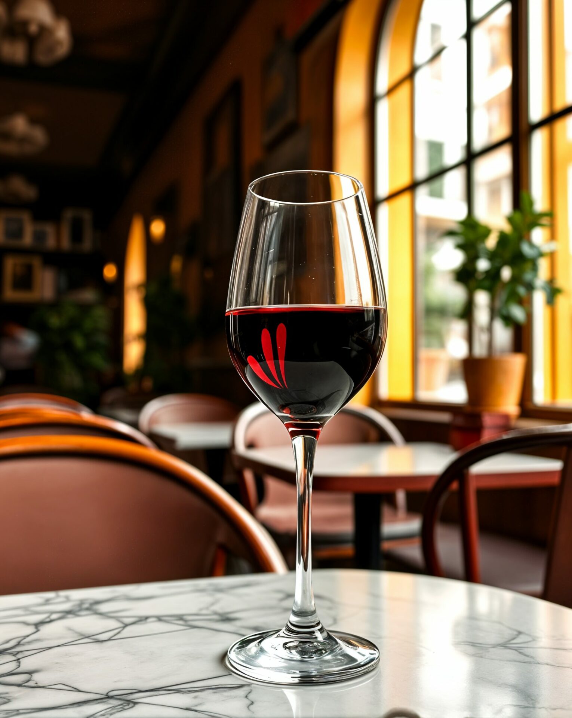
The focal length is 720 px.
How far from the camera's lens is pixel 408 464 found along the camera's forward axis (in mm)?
1866

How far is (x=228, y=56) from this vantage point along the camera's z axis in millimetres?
6320

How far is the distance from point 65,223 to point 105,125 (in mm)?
2784

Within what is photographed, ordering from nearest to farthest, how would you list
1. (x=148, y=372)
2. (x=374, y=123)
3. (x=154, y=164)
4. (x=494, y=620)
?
(x=494, y=620)
(x=374, y=123)
(x=148, y=372)
(x=154, y=164)

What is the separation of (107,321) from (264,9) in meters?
4.93

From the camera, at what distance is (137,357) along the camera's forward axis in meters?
10.4

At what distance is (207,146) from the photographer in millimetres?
6938

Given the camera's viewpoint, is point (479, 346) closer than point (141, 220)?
Yes

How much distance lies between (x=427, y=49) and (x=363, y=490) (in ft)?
9.98

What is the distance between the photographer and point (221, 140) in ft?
21.9

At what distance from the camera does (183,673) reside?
1.27ft

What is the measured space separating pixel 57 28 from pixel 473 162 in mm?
3231

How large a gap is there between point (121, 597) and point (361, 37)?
14.3 ft

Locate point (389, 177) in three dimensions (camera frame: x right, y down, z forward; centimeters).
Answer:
(63, -110, 434)

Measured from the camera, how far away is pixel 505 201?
10.3 ft

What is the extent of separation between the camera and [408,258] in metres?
4.14

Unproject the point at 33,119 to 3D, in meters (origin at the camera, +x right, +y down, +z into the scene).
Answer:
(-2.98, -2.83, 8.48)

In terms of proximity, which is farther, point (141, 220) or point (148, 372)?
point (141, 220)

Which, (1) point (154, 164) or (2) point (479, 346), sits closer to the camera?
(2) point (479, 346)

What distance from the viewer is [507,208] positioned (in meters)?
3.12

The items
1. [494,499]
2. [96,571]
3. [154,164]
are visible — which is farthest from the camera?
[154,164]

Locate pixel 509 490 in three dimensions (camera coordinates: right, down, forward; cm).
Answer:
(91, 53, 292)

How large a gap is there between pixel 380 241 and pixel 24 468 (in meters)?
3.62
